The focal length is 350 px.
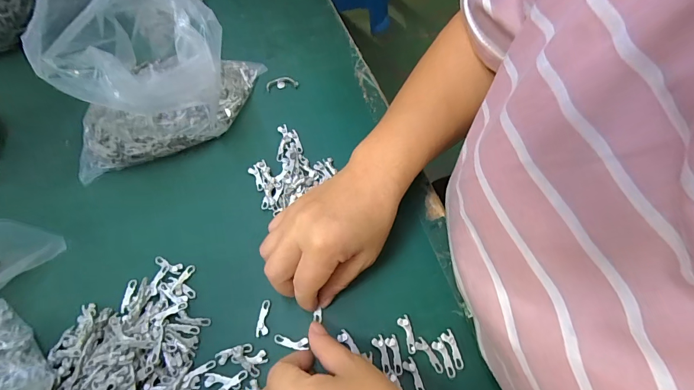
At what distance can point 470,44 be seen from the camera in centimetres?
28.5

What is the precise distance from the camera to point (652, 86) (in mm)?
143

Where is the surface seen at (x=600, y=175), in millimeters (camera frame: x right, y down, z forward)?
(119, -9, 166)

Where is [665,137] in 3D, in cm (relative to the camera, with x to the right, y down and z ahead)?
(12.7, -2.3, 14.1)

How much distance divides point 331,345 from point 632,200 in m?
0.199

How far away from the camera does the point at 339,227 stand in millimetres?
249

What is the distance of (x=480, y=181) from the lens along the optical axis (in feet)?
0.727

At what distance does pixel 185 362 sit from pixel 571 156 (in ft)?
0.981

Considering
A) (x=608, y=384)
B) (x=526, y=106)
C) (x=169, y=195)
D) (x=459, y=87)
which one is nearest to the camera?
(x=608, y=384)

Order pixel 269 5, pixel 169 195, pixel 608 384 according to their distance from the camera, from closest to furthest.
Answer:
pixel 608 384
pixel 169 195
pixel 269 5

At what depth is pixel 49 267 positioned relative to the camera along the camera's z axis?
31.7 centimetres

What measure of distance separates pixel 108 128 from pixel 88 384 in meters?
0.221

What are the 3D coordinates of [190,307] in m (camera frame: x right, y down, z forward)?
(-0.132, 0.095, 0.299)

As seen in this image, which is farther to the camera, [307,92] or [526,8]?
[307,92]

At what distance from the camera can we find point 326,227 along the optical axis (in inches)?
9.75

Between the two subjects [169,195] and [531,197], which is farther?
[169,195]

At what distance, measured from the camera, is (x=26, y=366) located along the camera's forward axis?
0.266 meters

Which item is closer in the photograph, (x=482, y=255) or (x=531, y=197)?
(x=531, y=197)

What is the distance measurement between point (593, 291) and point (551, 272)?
0.79 inches

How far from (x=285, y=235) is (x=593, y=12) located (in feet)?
0.713

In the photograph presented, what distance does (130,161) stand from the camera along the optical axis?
35.6 cm

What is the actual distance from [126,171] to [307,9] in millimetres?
291

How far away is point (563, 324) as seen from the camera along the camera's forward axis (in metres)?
0.179
